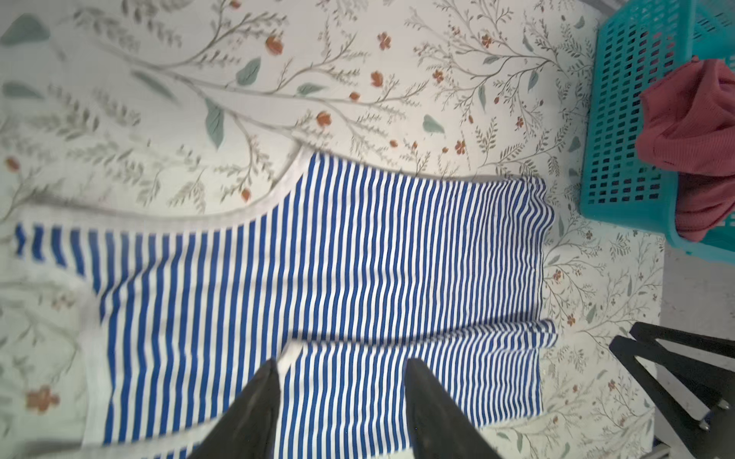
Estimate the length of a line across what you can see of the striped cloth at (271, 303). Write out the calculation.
Real span ≈ 49.2 cm
Opposite edges: (89, 307), (541, 299)
Span in pixels = √((541 - 89)² + (307 - 299)²) = 452 px
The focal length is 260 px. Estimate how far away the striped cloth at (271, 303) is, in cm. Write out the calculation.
Distance from the camera = focal length × real span / span in pixels = 260 × 49.2 / 452 = 28.3 cm
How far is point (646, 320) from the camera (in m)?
0.45
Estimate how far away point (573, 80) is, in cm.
37.0
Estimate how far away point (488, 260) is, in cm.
32.4
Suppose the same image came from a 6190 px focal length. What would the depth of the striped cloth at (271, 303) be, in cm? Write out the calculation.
Distance from the camera = focal length × real span / span in pixels = 6190 × 49.2 / 452 = 673.8 cm
